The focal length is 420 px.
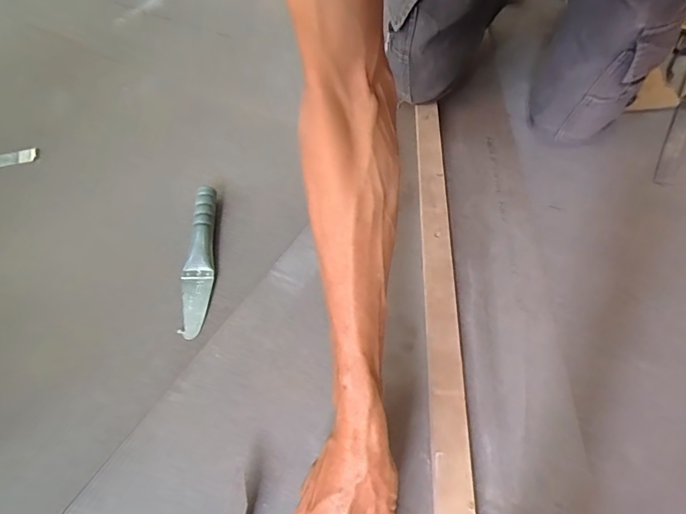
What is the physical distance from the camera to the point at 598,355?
0.443 metres

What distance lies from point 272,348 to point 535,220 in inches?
14.95

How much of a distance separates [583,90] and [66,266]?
709mm

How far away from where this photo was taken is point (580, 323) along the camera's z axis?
0.465m

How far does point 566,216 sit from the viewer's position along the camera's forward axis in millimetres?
562

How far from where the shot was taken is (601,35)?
0.497 metres

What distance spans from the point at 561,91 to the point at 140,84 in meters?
0.661

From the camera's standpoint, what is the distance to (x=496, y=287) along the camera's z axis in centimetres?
50.1

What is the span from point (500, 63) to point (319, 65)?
2.038 feet

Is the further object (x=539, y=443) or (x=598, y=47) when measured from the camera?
(x=598, y=47)

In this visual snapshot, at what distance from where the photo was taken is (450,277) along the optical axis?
1.597 feet

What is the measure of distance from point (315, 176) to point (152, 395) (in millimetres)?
281

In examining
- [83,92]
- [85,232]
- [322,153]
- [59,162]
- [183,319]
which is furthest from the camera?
[83,92]

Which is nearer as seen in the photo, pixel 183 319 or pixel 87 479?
pixel 87 479

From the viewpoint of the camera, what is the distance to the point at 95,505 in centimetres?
36.6

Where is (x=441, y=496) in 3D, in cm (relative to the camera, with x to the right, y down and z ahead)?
(8.5, 20.7, 35.8)

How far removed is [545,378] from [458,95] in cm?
47.8

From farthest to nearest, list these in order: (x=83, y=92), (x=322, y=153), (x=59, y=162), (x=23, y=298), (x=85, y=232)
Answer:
(x=83, y=92), (x=59, y=162), (x=85, y=232), (x=23, y=298), (x=322, y=153)

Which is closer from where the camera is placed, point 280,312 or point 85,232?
point 280,312

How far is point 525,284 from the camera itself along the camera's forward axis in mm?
502

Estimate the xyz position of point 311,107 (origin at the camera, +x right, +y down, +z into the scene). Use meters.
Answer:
(-0.022, -0.107, 0.308)

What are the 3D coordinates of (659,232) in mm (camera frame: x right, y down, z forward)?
(408, -31, 538)

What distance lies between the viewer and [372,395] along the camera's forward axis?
0.295 m
